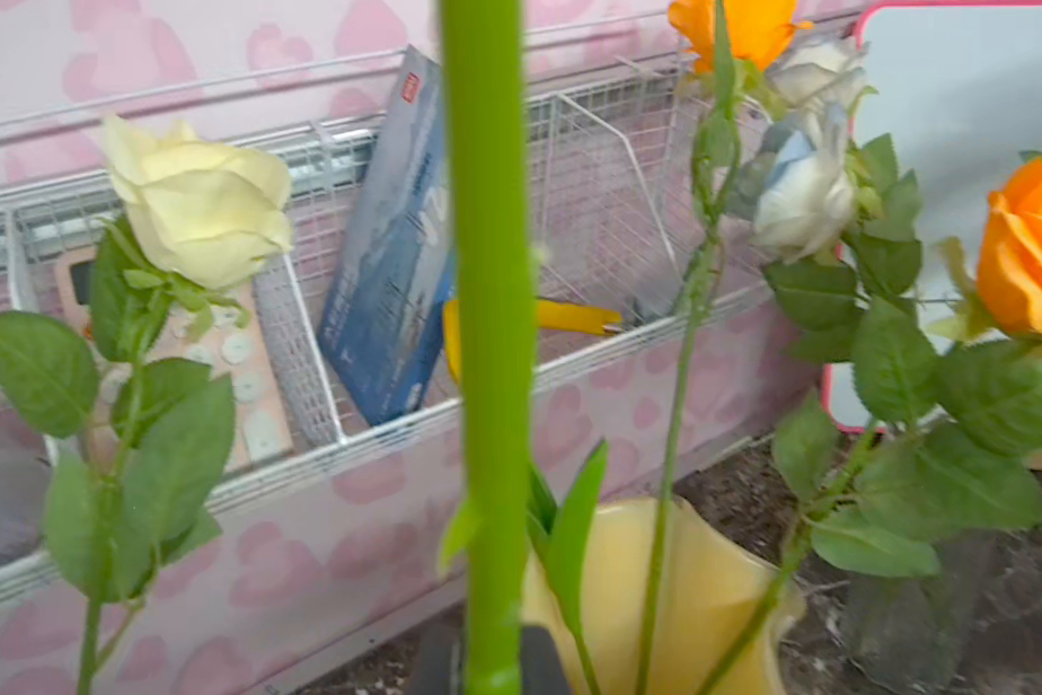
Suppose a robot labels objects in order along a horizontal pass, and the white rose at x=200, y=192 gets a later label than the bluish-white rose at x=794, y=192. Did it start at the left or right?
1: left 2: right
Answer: 2
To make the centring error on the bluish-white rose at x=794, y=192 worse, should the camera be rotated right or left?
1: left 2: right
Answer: 1
